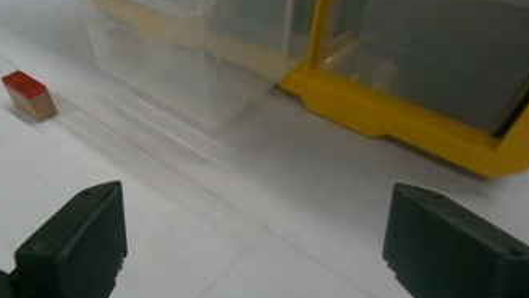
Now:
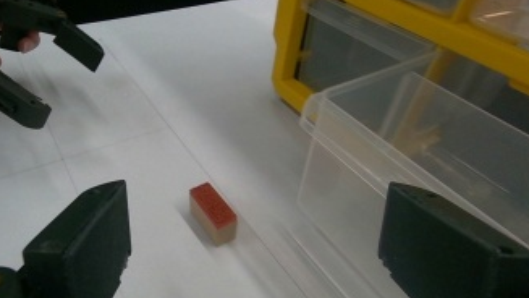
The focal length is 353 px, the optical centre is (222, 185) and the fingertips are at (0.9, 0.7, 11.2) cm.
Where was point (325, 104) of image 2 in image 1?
out of view
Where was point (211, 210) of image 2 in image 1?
[22, 88]
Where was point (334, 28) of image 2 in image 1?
out of view
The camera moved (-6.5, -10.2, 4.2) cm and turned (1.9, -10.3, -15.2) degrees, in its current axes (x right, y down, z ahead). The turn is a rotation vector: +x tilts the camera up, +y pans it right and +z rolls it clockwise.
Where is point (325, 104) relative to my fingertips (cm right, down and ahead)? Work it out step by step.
Match in image 1: out of view, so can't triangulate
Depth by eye ≈ 16.3 cm
Right of the camera = (x − centre x) × depth ÷ focal length = (325 − 222) × 16.3 ÷ 353 = 4.8 cm
Down from the camera = (y − centre y) × depth ÷ focal length = (104 − 185) × 16.3 ÷ 353 = -3.7 cm
Offset = (right, down, depth) − fingertips = (4.8, -3.7, 16.3) − (0.9, 0.7, 11.2) = (3.9, -4.4, 5.1) cm
Between the fingers? no
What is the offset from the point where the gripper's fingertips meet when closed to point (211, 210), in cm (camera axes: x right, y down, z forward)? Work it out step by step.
Match in image 1: (22, 88)
Lens distortion: small
Without the rotation = (22, 88) rotated by (-1.9, 10.3, 15.2) degrees = (127, 70)
Shift in y = 70 − 210 = -140 px
Pixels from centre = 70 − 185 = -115 px
Depth = (focal length × move down − pixels from centre × move ahead) ÷ shift = (353 × (-10.2) − (-115) × 4.2) ÷ (-140) = (-3600.6 − (-483)) ÷ (-140) = -3117.6 ÷ (-140) = 22.3 cm
Right of the camera = (x − centre x) × depth ÷ focal length = (211 − 222) × 22.3 ÷ 353 = -0.7 cm
Down from the camera = (y − centre y) × depth ÷ focal length = (210 − 185) × 22.3 ÷ 353 = 1.6 cm
Offset = (right, down, depth) − fingertips = (-0.7, 1.6, 22.3) − (0.9, 0.7, 11.2) = (-1.6, 0.9, 11.1) cm
Between the fingers? no
